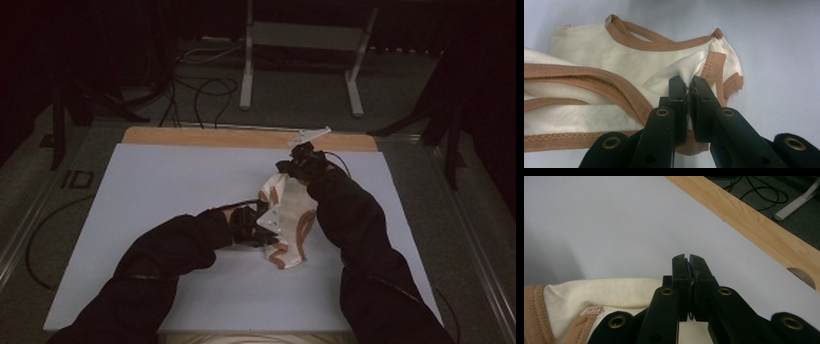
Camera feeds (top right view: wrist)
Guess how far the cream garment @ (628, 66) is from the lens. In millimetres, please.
179 mm
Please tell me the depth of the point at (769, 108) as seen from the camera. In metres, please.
0.140 m
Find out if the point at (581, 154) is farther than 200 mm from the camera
no
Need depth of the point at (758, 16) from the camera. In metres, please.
0.170 m
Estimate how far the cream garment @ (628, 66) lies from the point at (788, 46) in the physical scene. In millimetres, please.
172 mm
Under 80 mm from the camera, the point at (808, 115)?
no
